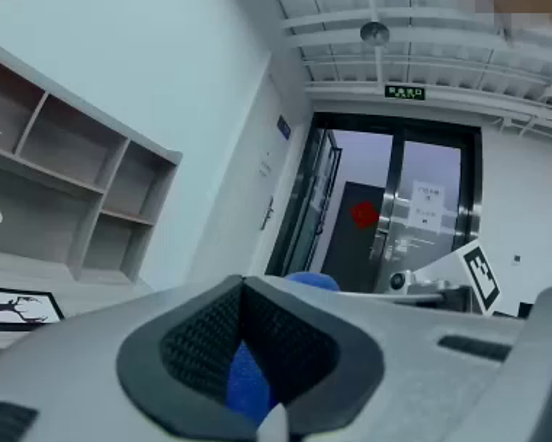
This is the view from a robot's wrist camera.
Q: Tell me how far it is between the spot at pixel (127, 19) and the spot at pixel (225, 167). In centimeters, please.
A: Roughly 96.9 centimeters
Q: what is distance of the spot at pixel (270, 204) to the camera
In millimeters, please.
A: Roughly 2159 millimeters
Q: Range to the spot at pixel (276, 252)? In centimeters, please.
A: Roughly 256.2 centimeters
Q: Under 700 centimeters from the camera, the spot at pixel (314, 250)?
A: Yes
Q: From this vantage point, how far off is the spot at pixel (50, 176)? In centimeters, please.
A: Roughly 50.1 centimeters
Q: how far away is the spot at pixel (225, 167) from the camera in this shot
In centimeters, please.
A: Roughly 133.1 centimeters
